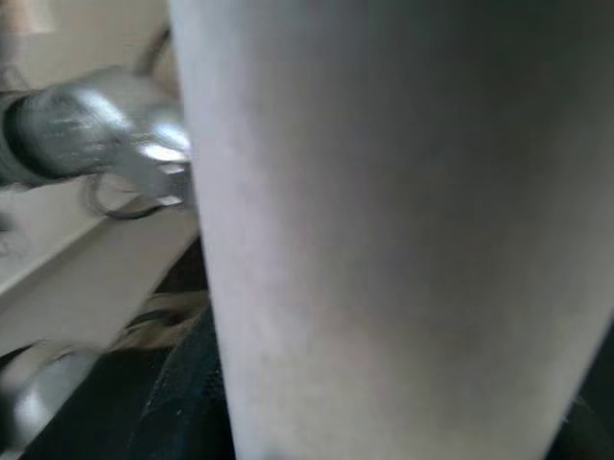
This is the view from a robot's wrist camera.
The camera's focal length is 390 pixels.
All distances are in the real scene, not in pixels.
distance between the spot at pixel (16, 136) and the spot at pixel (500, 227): 12 inches
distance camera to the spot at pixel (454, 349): 2 inches
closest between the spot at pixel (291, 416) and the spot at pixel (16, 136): the spot at pixel (291, 416)
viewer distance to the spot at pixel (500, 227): 2 inches
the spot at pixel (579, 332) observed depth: 2 inches
